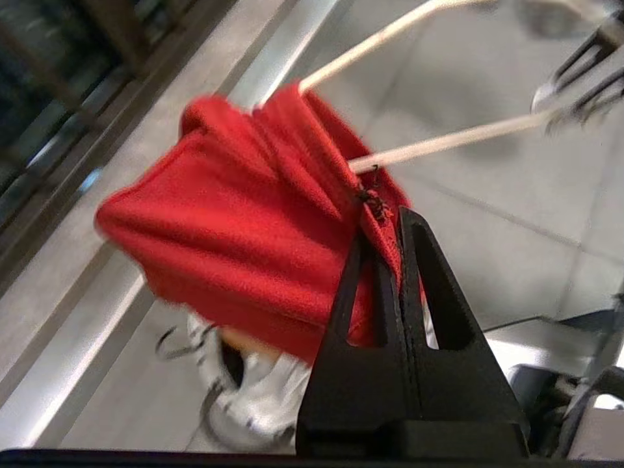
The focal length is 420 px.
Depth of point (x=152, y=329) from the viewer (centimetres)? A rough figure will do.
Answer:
99 cm
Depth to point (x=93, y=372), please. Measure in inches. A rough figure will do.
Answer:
37 in
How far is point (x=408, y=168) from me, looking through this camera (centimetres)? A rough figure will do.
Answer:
110 cm
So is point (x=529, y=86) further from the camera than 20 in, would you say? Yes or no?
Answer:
yes
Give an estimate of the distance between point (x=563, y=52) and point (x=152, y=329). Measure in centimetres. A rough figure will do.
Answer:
136 cm
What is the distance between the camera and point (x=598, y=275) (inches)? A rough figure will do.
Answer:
37 in
